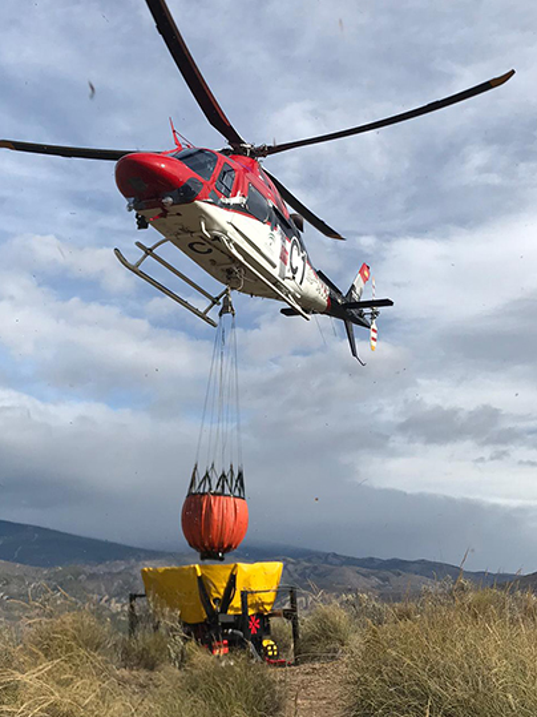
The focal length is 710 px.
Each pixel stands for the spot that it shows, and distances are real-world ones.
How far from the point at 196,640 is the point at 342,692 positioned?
171 inches

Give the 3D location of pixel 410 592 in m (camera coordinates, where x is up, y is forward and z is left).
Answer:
(-2.76, 8.49, -1.67)

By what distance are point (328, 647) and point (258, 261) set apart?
263 inches

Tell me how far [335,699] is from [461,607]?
1626 mm

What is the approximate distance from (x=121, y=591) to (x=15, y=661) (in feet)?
16.3

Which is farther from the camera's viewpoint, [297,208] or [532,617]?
[297,208]

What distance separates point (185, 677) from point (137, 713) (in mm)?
1675

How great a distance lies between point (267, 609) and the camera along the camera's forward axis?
1083 cm

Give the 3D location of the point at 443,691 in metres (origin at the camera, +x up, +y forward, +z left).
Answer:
(-2.46, 5.34, -1.29)

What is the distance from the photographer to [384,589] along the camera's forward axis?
13125 mm

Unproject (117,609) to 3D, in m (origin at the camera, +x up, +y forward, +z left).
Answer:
(-3.59, 10.19, 2.17)

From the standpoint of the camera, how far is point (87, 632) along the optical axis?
29.7ft

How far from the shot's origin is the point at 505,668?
17.4 ft

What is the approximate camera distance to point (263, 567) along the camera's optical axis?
35.8 ft

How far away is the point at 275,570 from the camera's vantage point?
11.2 m

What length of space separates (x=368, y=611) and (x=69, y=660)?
21.8 ft

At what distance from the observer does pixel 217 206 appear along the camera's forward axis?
448 inches

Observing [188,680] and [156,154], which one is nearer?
[188,680]

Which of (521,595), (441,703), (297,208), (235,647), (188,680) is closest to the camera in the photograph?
(441,703)

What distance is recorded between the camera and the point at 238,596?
34.0 ft

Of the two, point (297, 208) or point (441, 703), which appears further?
point (297, 208)

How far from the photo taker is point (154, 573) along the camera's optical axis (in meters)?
10.6

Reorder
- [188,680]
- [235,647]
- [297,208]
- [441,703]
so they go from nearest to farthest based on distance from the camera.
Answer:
[441,703]
[188,680]
[235,647]
[297,208]
